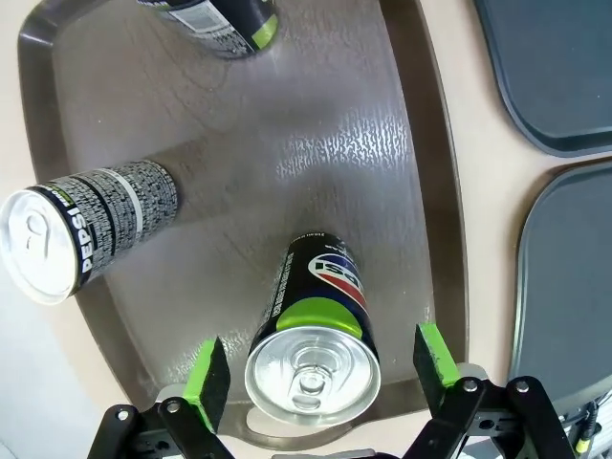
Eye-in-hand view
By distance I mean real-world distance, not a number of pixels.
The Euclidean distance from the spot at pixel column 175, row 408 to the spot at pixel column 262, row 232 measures 0.149 m.
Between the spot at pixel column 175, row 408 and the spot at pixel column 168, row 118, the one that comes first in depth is the spot at pixel column 175, row 408.
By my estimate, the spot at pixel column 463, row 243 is 0.204 m from the camera.
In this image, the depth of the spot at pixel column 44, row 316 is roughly 0.272 m.
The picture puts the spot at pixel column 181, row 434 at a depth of 0.081 m.
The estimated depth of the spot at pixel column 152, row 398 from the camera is 0.279 m.
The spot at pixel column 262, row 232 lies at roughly 0.230 m from the camera.
